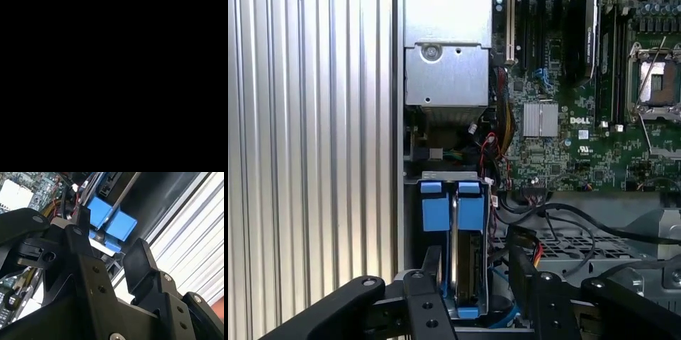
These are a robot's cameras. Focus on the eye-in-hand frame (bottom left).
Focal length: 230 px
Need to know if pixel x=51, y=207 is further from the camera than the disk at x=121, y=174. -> yes
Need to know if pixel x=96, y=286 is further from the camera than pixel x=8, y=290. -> no
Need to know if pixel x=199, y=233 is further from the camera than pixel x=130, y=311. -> yes
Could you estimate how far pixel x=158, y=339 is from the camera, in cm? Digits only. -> 8.5
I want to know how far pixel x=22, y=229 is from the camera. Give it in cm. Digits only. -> 9.2
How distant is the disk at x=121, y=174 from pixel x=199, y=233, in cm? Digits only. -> 25.6
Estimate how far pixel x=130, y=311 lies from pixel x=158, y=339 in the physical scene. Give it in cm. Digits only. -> 1.4
